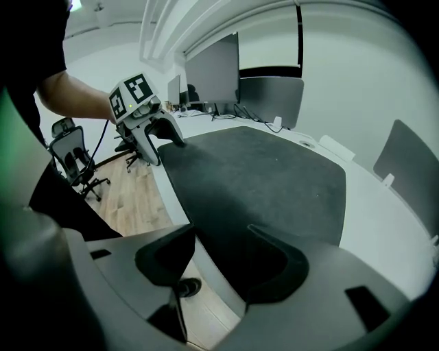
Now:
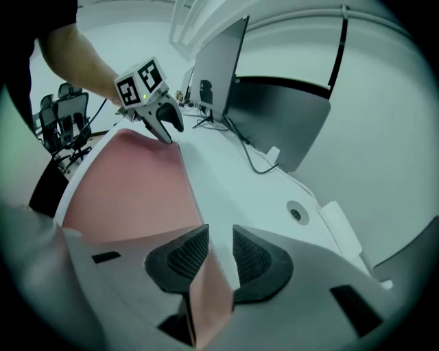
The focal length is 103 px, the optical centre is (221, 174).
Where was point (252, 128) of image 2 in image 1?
[256, 109]
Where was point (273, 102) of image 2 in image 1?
[267, 88]
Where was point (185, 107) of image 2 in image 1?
[186, 111]
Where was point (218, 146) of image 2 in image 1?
[240, 126]
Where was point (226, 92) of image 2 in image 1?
[236, 88]
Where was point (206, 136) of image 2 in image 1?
[227, 123]
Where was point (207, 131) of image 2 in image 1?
[223, 120]
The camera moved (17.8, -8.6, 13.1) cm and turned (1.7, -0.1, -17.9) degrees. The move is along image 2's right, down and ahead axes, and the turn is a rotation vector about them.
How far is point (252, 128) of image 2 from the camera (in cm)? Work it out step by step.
Match in image 1: (256, 109)
Lens distortion: too large to triangulate
Depth ≈ 40.6 cm
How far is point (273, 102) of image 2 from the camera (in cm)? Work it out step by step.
Match in image 1: (267, 88)
Lens distortion: too large to triangulate
Depth ≈ 29.1 cm
